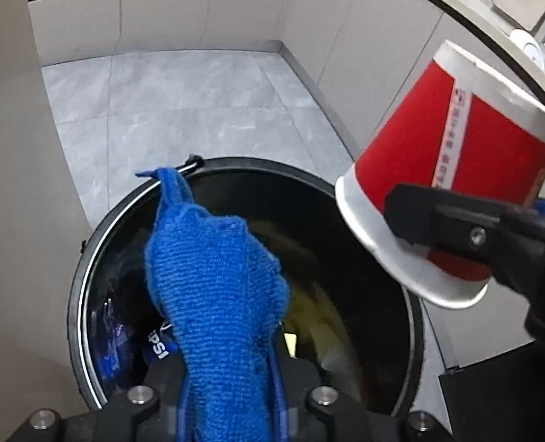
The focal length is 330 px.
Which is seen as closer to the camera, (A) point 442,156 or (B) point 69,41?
(A) point 442,156

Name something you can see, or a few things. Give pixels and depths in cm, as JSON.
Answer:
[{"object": "round black trash bin", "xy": [414, 336], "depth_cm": 20.8}, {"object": "blue cloth", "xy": [214, 310], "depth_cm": 8.4}]

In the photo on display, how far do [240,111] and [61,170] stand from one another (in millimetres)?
923

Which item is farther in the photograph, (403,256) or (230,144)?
(230,144)

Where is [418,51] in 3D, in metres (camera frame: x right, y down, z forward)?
(0.481, -0.549, 0.870)

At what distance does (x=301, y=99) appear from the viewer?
151.4 cm

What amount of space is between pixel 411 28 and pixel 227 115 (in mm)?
810

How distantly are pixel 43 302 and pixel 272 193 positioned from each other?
35.1 centimetres

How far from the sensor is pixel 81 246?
664 mm

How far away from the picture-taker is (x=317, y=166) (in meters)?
1.278

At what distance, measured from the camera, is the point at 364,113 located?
1.202 m

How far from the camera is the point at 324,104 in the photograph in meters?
1.447

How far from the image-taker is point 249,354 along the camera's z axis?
0.266ft

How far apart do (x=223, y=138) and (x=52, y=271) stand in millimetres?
912

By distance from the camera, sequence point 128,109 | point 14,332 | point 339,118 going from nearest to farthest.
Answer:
point 14,332 < point 128,109 < point 339,118

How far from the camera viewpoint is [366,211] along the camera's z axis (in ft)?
0.407

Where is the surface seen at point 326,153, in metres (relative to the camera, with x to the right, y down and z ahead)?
(0.230, -0.284, 1.340)

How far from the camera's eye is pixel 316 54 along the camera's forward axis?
139.0 centimetres
